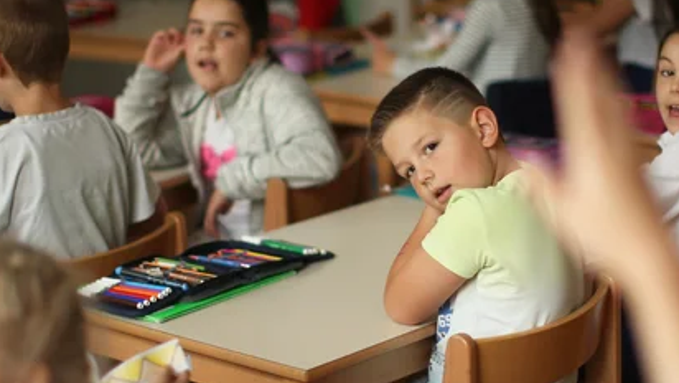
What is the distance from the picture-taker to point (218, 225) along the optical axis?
3571 mm

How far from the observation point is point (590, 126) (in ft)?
2.67

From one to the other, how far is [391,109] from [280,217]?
91 cm

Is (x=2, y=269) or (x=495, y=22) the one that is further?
(x=495, y=22)

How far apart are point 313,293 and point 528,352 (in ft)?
1.73

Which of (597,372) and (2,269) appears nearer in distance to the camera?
(2,269)

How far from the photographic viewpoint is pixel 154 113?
3.62m

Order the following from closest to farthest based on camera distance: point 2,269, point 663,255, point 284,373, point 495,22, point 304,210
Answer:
point 663,255, point 2,269, point 284,373, point 304,210, point 495,22

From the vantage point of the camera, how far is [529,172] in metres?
2.38

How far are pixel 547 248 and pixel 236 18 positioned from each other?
146cm

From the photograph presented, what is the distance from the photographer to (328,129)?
353 cm

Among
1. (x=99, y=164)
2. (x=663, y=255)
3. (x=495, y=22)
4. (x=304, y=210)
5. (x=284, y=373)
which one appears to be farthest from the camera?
(x=495, y=22)

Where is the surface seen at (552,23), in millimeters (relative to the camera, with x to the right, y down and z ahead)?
(622, -488, 4467)

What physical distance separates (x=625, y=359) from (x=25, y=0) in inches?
50.4

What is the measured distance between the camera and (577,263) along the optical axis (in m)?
2.35

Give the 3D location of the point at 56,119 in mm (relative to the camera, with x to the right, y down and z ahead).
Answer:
(-515, -131, 2850)

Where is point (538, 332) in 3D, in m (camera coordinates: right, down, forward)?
(0.28, 0.20, 2.15)

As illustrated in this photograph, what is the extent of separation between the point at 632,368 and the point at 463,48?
1.77 m

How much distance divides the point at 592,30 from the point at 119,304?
1.62 m

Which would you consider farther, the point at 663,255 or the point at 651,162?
the point at 651,162

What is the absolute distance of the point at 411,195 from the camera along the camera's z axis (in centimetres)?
325

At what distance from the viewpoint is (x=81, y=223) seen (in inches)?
113

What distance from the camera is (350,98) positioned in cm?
414
